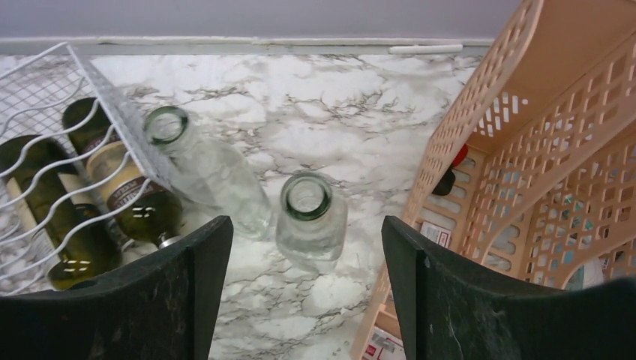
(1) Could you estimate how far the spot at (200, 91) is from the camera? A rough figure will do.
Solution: 51 cm
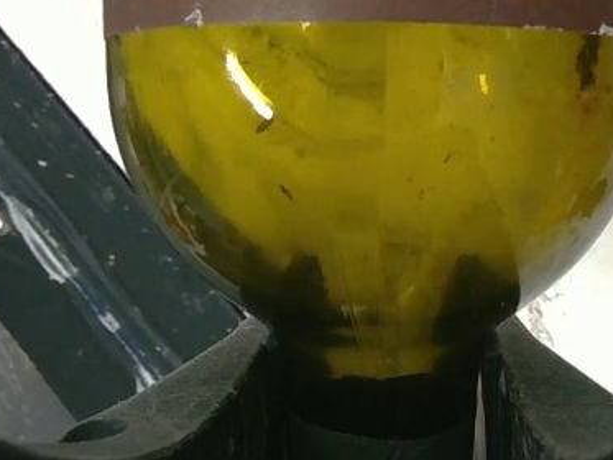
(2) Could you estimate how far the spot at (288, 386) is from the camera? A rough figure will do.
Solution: 11 cm
